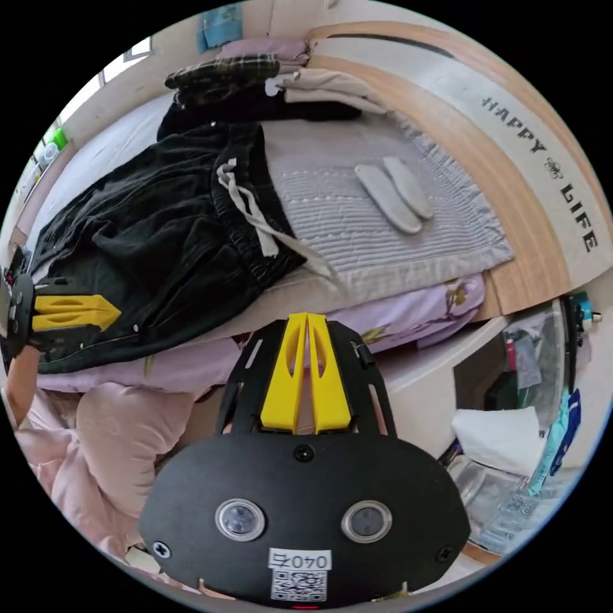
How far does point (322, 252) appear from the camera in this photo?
0.21 m

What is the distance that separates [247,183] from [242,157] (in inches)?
2.53

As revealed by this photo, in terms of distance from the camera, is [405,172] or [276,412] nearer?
[276,412]

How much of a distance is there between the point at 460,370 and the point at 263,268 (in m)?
0.28

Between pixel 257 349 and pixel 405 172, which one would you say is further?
pixel 405 172

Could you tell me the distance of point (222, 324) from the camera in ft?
0.60

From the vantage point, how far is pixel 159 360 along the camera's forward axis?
0.17 metres

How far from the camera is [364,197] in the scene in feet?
0.78

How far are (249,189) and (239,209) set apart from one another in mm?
39

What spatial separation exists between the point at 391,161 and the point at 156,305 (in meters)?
0.42

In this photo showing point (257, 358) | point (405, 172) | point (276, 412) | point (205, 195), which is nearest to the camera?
point (276, 412)

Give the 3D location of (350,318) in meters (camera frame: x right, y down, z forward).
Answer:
(0.050, 0.008, 0.206)

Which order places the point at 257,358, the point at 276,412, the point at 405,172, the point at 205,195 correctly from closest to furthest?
the point at 276,412 → the point at 257,358 → the point at 205,195 → the point at 405,172

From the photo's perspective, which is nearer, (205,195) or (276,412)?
(276,412)

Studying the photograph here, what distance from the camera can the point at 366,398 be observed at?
0.07m

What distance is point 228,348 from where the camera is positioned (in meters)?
0.19

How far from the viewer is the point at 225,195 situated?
17.8 centimetres

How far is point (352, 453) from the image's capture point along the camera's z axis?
1.70 inches

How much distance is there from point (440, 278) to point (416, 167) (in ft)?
0.87

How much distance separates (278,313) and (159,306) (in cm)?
13.7

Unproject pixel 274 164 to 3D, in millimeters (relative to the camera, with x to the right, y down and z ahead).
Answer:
(-54, -244, 234)

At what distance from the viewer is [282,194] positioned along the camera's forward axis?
219mm

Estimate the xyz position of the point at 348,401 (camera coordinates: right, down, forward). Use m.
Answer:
(0.016, 0.035, 0.065)
